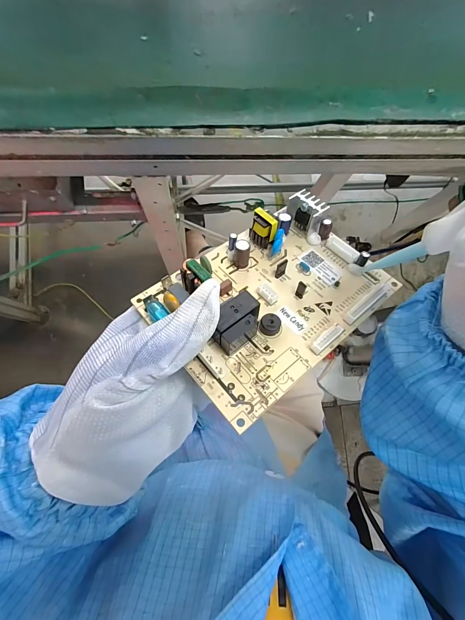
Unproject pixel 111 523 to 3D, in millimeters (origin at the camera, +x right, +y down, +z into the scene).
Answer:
(-72, 129, 177)

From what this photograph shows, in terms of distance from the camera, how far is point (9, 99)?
0.27 metres

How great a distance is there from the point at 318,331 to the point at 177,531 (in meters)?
0.17

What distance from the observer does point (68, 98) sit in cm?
27.7

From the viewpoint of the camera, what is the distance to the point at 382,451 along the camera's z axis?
186mm

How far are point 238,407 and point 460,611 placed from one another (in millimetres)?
208

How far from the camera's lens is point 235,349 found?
0.539 ft

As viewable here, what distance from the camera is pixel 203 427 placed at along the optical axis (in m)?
0.37

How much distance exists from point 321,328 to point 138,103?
0.880 ft

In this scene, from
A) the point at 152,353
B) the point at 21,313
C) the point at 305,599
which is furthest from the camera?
the point at 21,313

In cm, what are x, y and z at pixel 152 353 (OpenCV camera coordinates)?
(-3.7, 2.1, 13.9)

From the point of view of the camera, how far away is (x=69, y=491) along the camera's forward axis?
151mm

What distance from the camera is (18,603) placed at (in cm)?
16.2

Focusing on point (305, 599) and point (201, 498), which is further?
point (201, 498)

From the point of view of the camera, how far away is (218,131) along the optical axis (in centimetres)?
28.9

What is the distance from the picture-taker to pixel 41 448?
149 millimetres

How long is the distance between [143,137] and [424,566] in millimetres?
437

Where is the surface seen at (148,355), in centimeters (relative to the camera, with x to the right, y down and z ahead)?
(-3.9, 2.2, 13.9)

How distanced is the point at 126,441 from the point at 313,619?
144mm

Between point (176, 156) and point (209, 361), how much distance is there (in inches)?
9.77

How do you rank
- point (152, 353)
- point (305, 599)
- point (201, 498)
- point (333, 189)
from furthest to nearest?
point (333, 189), point (201, 498), point (305, 599), point (152, 353)

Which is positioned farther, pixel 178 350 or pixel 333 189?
pixel 333 189

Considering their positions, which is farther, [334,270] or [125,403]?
[334,270]
